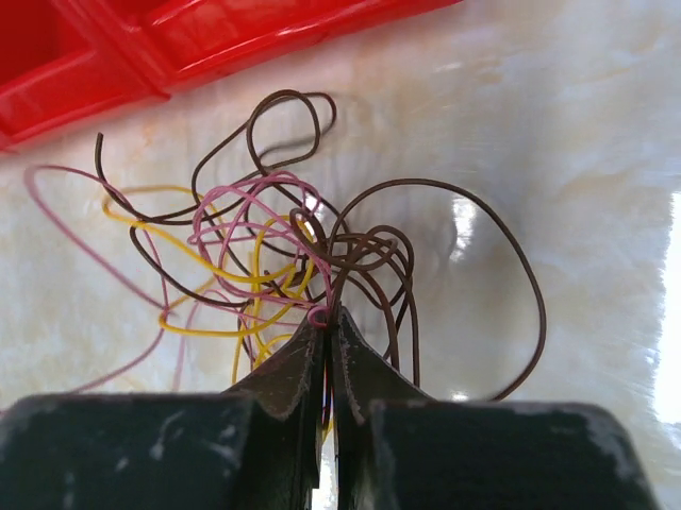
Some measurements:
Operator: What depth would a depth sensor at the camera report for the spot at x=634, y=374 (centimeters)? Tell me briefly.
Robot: Somewhere near 12.8 centimetres.
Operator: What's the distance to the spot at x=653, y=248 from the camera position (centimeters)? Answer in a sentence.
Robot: I'd say 12.2 centimetres.
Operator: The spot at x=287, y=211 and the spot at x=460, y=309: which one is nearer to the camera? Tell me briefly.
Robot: the spot at x=460, y=309
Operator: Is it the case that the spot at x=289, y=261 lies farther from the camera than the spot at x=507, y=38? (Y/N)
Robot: Y
